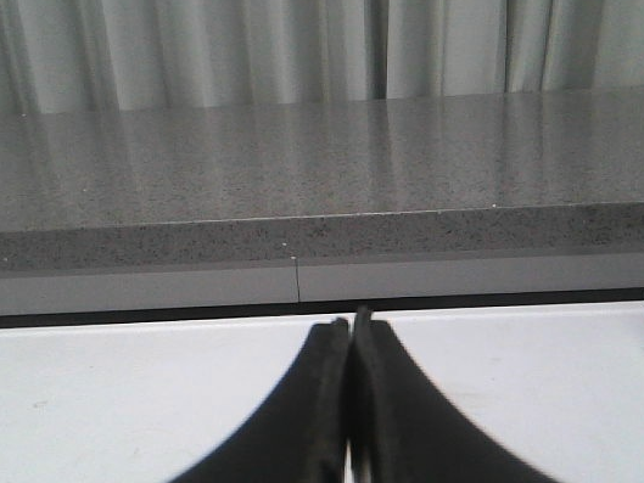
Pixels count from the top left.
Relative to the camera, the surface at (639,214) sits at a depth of 48.9 cm.
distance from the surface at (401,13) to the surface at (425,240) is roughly 65.4 cm
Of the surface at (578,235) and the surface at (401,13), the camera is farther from the surface at (401,13).
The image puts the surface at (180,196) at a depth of 58.8 cm.
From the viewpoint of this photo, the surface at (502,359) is 45.9 cm away.
